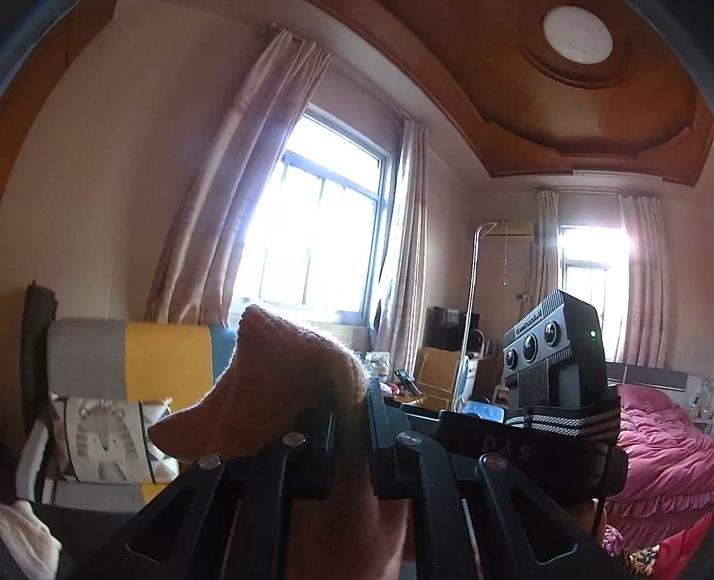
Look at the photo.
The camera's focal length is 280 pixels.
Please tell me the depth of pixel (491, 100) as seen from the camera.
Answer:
I'd estimate 62.1 inches.
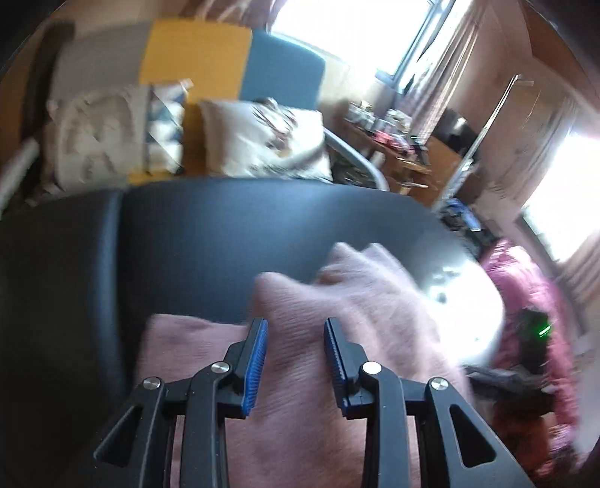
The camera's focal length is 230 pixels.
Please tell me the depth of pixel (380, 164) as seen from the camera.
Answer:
I'd estimate 44.3 inches.
